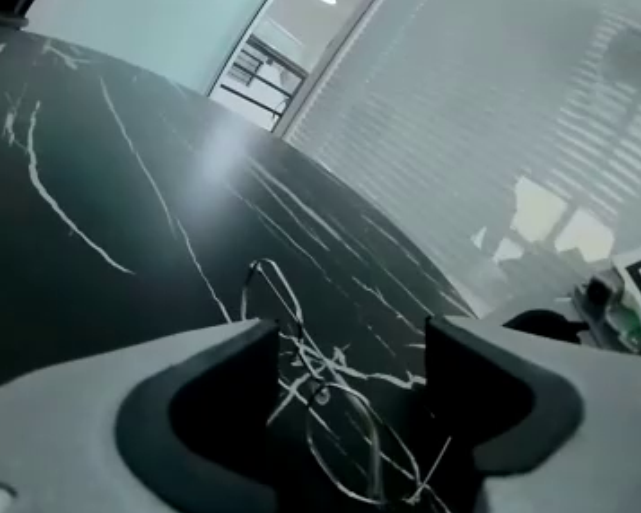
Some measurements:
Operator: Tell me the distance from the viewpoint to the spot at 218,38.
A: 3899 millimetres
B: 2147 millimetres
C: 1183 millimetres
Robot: C: 1183 millimetres
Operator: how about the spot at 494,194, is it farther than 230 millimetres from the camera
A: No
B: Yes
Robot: B: Yes
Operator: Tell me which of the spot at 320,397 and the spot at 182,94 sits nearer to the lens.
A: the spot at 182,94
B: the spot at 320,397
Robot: B: the spot at 320,397
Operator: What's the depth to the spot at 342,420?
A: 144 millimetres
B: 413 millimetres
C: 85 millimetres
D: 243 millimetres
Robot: A: 144 millimetres
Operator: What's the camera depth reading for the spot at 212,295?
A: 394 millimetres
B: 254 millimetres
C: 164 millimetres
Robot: C: 164 millimetres
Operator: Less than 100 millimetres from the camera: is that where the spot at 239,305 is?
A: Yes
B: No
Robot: B: No
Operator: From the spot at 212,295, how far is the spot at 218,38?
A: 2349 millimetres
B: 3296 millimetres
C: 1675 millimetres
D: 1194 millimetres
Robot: C: 1675 millimetres
